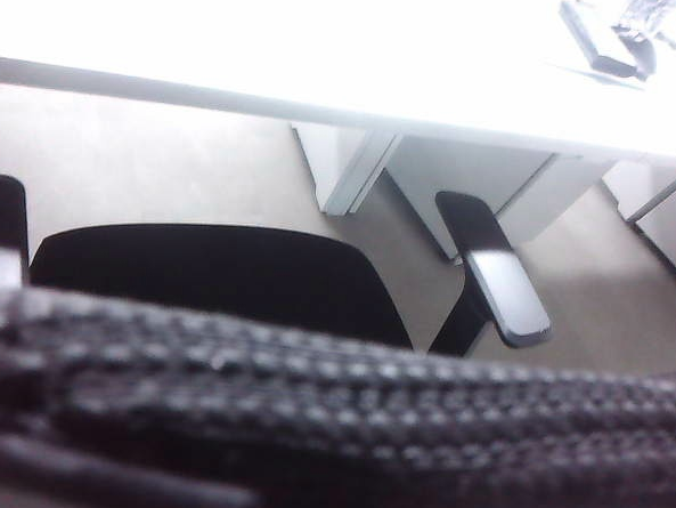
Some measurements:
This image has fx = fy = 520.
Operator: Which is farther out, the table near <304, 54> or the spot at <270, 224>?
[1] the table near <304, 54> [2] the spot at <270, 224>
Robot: [2]
